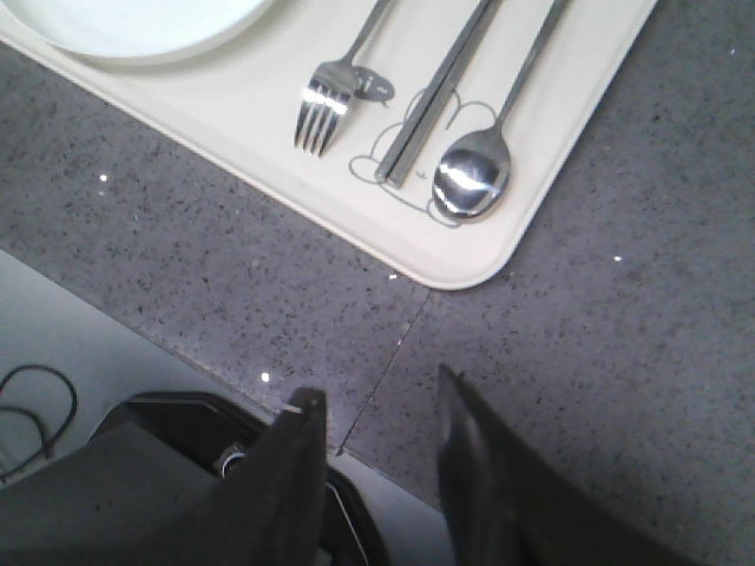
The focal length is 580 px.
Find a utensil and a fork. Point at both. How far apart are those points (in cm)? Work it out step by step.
Utensil: pixel (392, 171), depth ~ 30.4 cm
Fork: pixel (334, 83), depth ~ 30.6 cm
Offset across the image ~ 5.6 cm
Depth offset = 30.6 - 30.4 = 0.2 cm
Distance = sqrt(offset across the image**2 + depth offset**2) = sqrt(5.6**2 + 0.2**2) = 5.6 cm
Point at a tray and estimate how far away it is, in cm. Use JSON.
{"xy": [227, 100], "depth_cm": 31.9}
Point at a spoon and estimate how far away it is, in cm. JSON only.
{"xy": [470, 182], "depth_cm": 29.5}
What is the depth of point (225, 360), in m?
0.28
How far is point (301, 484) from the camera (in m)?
0.09
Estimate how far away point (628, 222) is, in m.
0.30
